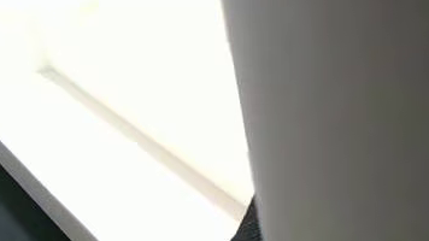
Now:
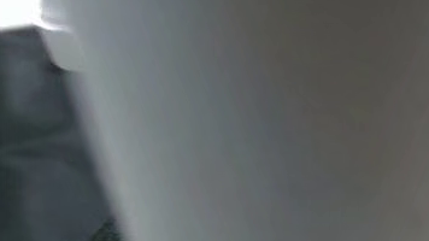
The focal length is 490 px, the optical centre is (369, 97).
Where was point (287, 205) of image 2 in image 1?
out of view
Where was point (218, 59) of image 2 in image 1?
out of view
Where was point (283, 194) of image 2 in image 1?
out of view
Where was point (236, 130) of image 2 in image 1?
out of view
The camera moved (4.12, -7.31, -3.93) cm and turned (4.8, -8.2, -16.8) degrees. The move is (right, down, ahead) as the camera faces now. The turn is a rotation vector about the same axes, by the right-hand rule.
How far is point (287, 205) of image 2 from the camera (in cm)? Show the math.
Match in image 1: out of view, so can't triangulate
Depth by eye ~ 5.0 cm
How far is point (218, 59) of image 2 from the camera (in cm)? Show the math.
Match in image 1: out of view, so can't triangulate
Depth by eye ~ 4.3 cm
